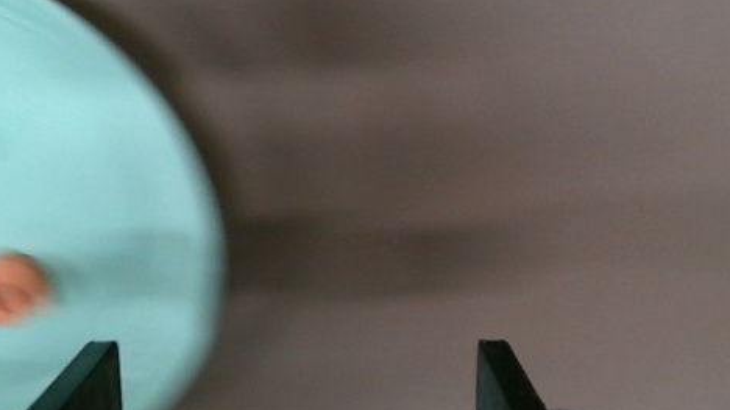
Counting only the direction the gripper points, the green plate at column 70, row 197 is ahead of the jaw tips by 4.4 centimeters.
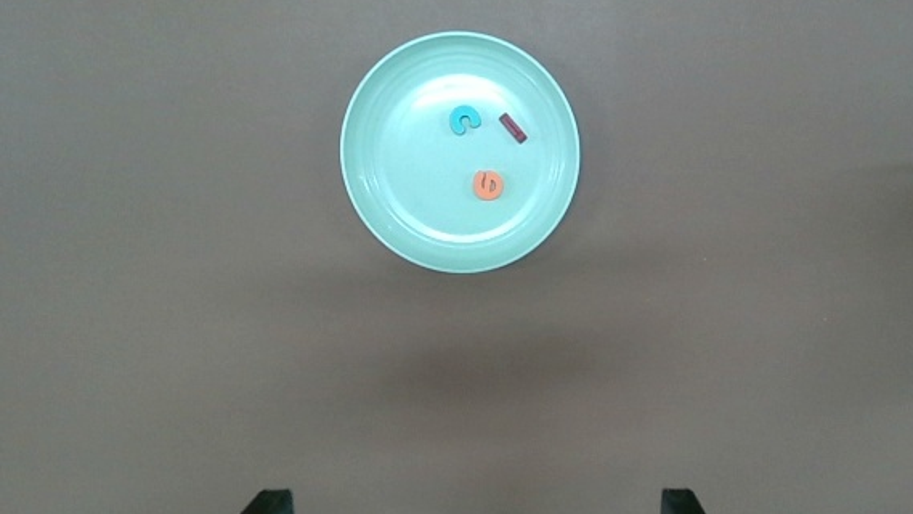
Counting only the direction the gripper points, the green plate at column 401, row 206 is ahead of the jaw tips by 38.1 centimeters.
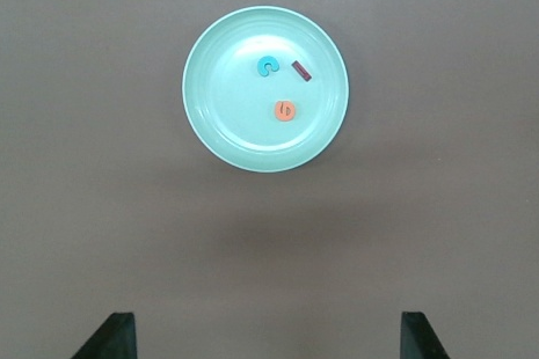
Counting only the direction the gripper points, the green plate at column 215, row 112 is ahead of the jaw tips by 39.7 centimeters.
